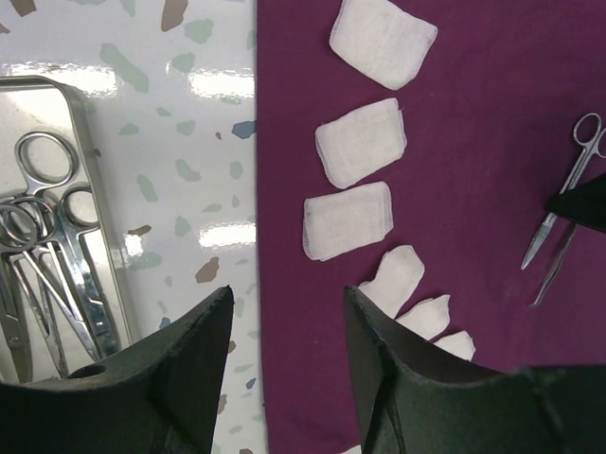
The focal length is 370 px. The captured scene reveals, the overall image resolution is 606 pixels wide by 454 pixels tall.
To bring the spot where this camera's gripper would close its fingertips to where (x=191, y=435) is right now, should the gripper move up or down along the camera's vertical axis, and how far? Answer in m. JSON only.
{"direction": "down", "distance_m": 0.026}

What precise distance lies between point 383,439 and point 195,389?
0.156 feet

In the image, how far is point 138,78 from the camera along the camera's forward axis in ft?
0.705

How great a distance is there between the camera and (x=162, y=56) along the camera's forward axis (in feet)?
0.708

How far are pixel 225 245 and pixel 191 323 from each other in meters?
0.162

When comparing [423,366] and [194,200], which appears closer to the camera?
[423,366]

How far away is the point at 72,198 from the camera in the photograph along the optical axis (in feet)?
0.723

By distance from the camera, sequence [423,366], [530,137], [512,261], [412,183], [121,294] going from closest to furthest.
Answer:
[423,366], [121,294], [412,183], [530,137], [512,261]

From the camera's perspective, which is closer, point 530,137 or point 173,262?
point 173,262

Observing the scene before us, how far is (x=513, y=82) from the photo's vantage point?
0.305 metres

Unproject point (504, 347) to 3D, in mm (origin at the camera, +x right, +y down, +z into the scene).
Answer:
(213, 128, 398)

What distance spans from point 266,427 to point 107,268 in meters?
0.193

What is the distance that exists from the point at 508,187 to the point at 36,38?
0.363m

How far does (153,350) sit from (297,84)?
8.07 inches

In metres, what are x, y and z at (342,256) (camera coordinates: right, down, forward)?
(0.026, 0.021, 0.295)

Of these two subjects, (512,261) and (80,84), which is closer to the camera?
(80,84)

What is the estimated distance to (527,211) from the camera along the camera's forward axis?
1.160 feet

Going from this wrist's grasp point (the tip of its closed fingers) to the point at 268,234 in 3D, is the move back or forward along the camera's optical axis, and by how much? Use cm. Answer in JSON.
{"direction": "forward", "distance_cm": 12.0}

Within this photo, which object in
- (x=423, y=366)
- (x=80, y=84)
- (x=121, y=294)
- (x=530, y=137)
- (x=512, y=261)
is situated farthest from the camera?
(x=512, y=261)

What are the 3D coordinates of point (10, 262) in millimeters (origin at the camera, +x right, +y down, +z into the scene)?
(-178, 19, 217)

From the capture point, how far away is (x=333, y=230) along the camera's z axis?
28.2 cm

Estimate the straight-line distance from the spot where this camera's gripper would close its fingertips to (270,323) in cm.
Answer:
15.2

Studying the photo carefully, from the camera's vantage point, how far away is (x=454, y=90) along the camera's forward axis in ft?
0.940

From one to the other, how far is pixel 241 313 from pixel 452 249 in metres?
0.193

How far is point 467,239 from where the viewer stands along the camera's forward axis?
336mm

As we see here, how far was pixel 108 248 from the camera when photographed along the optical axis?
0.232m

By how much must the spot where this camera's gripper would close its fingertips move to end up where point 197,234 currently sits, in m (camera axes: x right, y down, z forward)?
(-0.068, -0.022, 0.105)
